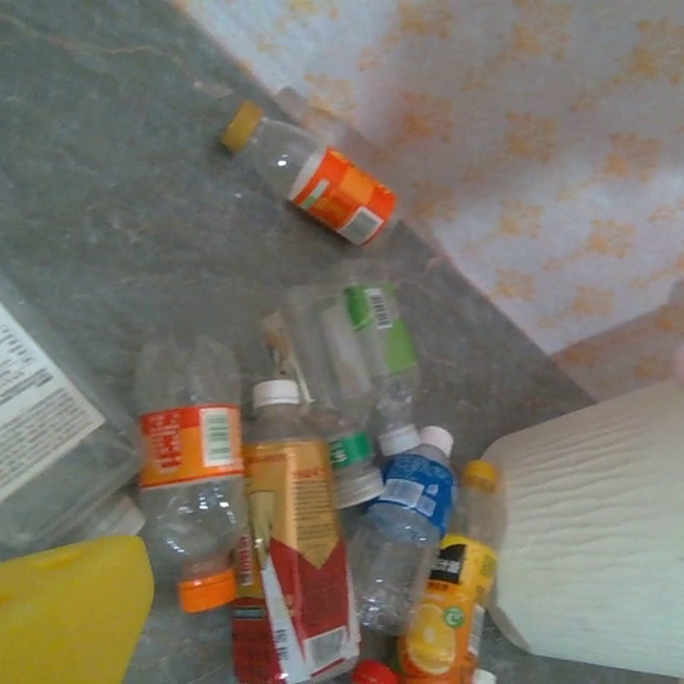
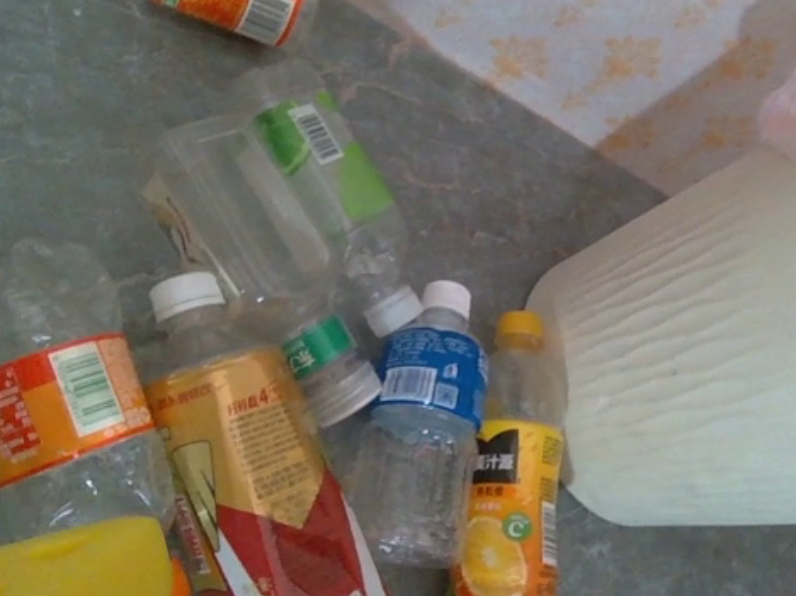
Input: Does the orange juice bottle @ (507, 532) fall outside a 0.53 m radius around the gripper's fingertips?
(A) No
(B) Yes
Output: A
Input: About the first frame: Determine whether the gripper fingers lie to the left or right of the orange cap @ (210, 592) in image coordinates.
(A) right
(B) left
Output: A
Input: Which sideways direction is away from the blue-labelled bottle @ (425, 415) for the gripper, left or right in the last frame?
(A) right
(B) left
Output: A
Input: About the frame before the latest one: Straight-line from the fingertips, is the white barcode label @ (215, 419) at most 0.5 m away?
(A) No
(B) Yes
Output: B
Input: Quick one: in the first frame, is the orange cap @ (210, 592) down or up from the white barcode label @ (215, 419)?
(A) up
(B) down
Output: B
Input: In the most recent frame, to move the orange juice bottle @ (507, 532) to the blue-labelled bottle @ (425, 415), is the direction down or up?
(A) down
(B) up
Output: B
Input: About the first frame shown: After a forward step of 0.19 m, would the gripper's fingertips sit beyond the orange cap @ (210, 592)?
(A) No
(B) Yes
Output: B
